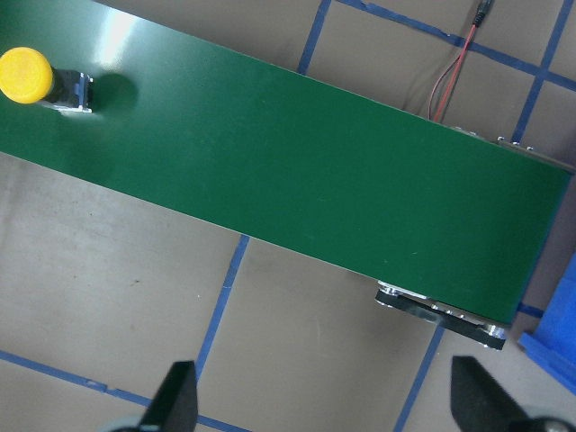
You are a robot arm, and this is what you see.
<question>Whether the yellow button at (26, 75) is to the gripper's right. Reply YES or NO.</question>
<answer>NO</answer>
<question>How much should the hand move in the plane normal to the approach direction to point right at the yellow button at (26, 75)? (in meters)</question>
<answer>0.20 meters left / 0.14 meters up</answer>
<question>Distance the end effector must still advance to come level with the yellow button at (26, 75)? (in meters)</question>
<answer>roughly 0.15 meters</answer>
